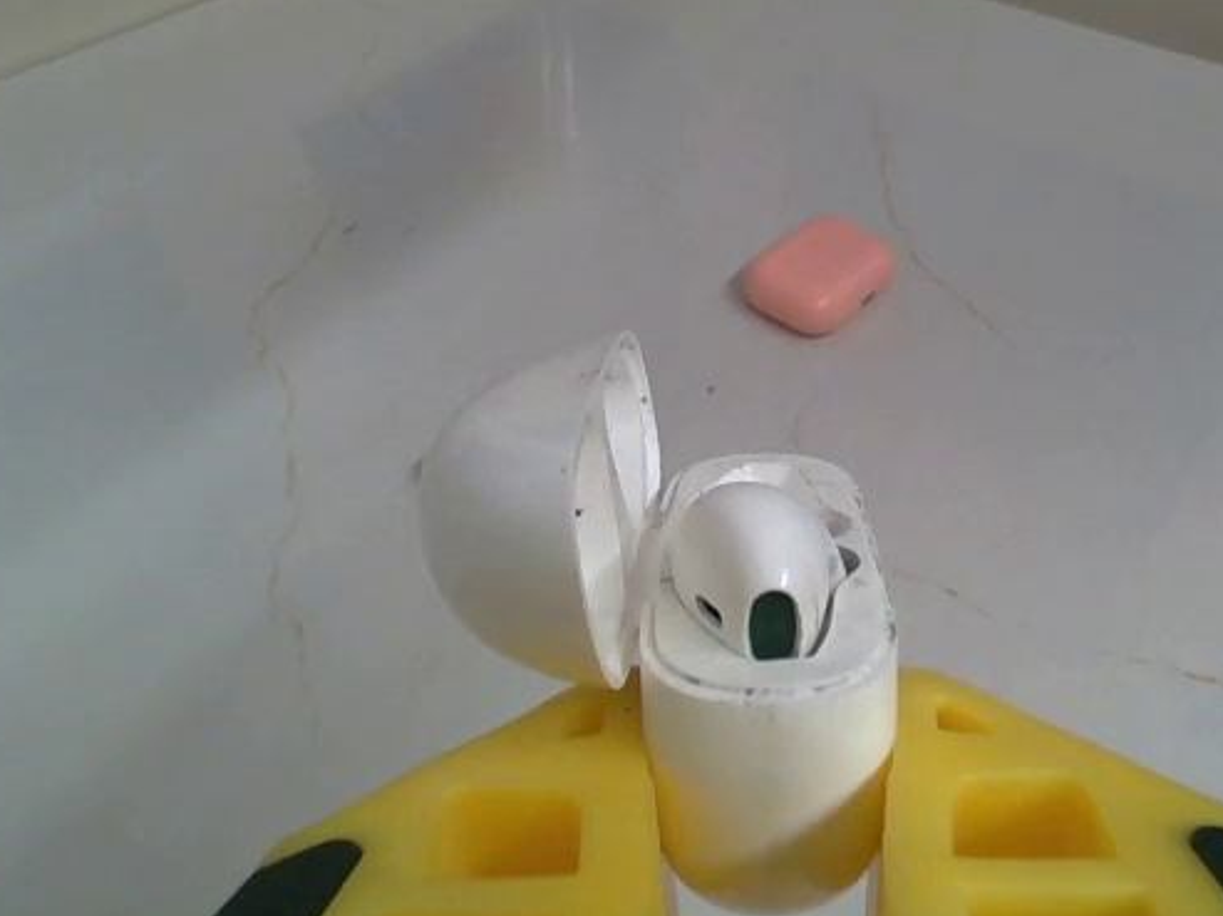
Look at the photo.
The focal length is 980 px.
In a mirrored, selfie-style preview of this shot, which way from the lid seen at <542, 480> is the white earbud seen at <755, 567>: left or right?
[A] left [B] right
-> A
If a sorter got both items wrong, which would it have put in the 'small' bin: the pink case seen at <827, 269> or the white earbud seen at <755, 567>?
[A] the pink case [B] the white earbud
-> A
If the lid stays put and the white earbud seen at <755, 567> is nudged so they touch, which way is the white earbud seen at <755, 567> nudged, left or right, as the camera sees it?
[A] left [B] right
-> A
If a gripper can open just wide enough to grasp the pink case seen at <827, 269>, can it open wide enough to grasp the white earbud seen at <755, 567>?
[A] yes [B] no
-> A
